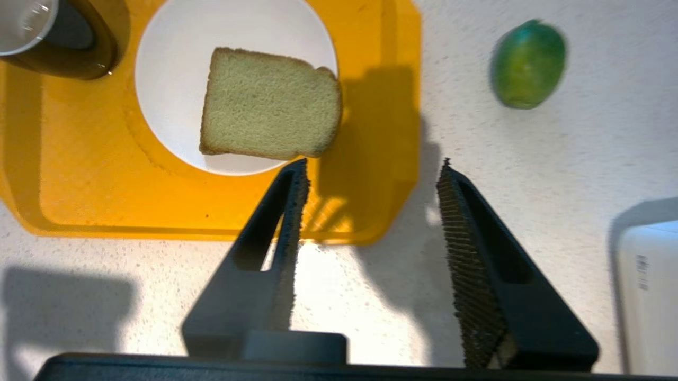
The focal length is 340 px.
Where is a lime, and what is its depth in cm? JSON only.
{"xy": [528, 60], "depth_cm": 31.7}
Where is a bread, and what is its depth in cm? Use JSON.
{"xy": [271, 111], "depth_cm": 33.1}
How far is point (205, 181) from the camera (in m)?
0.360
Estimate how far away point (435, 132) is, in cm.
37.0
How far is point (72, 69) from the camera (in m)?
0.313
